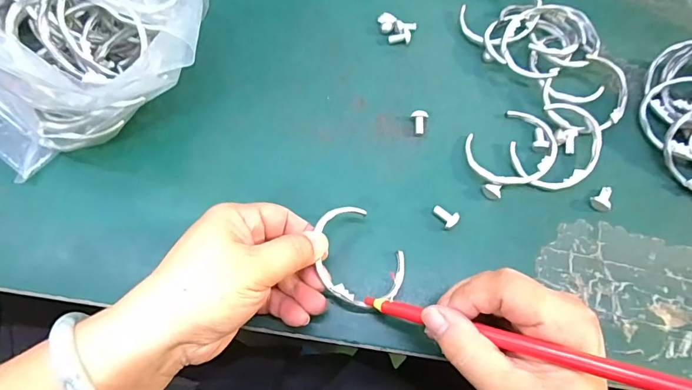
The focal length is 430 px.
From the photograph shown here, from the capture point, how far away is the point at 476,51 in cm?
34.9

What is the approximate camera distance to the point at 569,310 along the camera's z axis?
0.205 meters

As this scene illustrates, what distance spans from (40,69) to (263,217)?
0.150 m

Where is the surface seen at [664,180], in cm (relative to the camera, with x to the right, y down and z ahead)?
(23.0, -1.0, 31.0)

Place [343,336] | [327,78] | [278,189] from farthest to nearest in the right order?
[327,78], [278,189], [343,336]

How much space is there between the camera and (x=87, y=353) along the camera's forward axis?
20.0 centimetres

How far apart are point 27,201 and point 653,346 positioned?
0.432m

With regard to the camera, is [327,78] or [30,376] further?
[327,78]

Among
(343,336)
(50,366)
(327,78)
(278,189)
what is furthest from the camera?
(327,78)

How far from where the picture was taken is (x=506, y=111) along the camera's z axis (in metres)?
0.330

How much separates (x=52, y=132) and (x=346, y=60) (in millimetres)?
218

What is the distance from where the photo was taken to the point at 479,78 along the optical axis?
341 millimetres

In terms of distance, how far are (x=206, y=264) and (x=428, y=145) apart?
0.600 feet

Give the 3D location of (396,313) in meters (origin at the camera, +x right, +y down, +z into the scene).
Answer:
(0.030, 0.070, 0.254)

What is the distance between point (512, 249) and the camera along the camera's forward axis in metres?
0.292

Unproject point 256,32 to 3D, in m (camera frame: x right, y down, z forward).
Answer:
(-0.075, -0.137, 0.364)

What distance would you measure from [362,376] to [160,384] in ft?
0.478

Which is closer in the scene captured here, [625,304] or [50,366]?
[50,366]

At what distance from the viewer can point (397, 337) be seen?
0.273 meters

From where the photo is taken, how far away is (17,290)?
11.04 inches

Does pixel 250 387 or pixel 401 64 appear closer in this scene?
pixel 250 387

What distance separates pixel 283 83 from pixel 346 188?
10.5 cm

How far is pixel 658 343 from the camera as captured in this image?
271 millimetres
